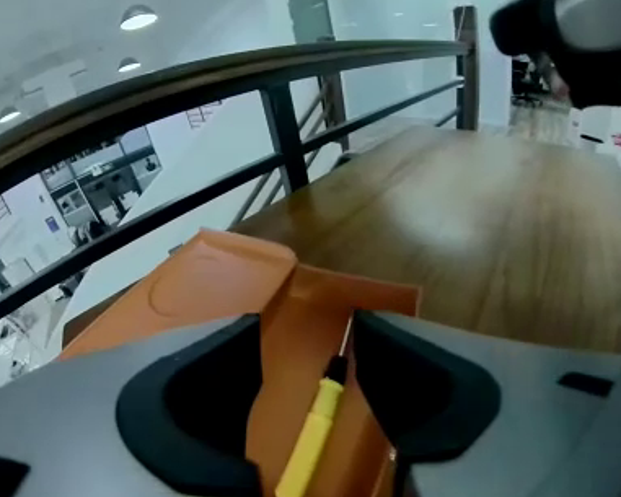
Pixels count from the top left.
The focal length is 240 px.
Input: Guess how far the spot at (494,202) is from the lens. Round it.
Output: About 0.3 m.
Input: Guess how far the spot at (484,219) is from the lens. Round it.
Output: About 0.3 m.
Input: Guess how far the spot at (79,180) is from the lens. Round it.
Output: About 4.4 m.
Input: Guess how far the spot at (506,100) is from the lens. Round it.
Output: About 2.7 m.
Input: Guess how far the spot at (390,79) is from the lens. Round it.
Output: About 3.2 m.
Input: Guess how far the spot at (504,225) is from the lens. Round it.
Output: About 0.3 m.
Input: I'd like the distance from the camera to the spot at (449,23). Round it.
Output: About 2.2 m.
